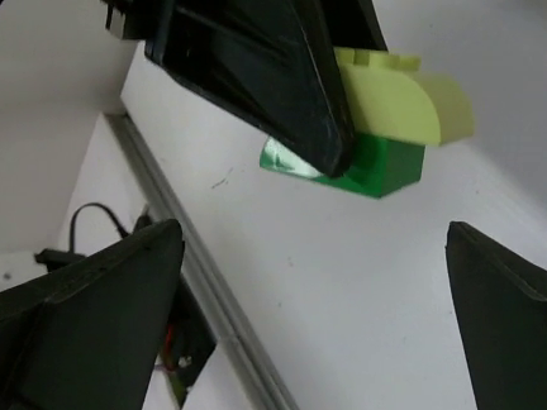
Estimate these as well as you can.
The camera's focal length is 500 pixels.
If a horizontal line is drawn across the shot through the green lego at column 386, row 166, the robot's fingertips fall below it.
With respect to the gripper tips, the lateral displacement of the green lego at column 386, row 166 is 2 centimetres to the right.
